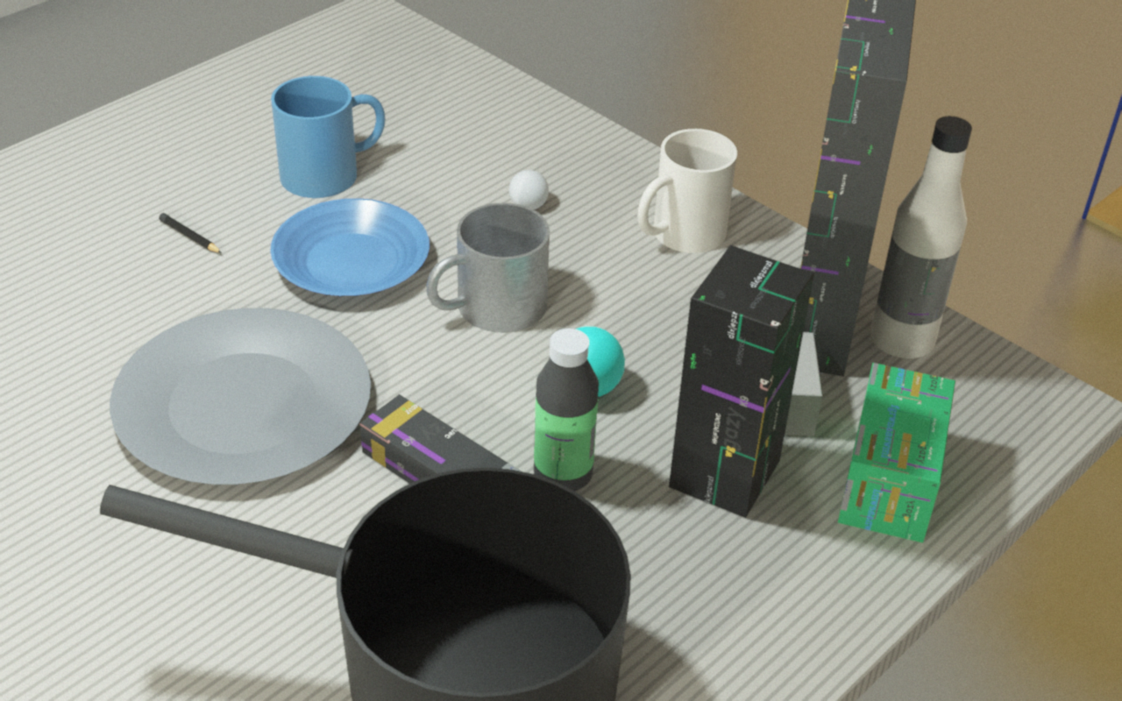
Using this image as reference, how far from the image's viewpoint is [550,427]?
1.21m

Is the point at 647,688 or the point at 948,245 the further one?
the point at 948,245

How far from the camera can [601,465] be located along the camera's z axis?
1.28 metres

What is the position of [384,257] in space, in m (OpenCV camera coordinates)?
(-0.170, -0.090, 1.471)

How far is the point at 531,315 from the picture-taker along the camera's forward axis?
1.40m

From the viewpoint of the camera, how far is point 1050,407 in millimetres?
1351

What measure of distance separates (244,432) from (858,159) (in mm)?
553

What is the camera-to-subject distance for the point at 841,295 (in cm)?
131.3

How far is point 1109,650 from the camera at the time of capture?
2.28 m

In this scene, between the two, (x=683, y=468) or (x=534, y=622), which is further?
(x=683, y=468)

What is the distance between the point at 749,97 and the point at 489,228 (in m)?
2.08

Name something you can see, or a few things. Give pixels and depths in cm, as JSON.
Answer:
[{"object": "pot", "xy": [453, 585], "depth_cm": 117.4}, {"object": "bottle", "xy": [566, 412], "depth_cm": 119.5}]

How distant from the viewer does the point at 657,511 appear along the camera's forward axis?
4.081 ft

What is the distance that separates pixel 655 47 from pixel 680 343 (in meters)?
2.25

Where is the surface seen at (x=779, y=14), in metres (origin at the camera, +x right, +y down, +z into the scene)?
(0.523, -0.804, 3.667)

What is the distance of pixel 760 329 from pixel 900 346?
31.8 centimetres

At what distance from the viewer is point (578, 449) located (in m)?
1.23

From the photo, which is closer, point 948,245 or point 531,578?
point 531,578
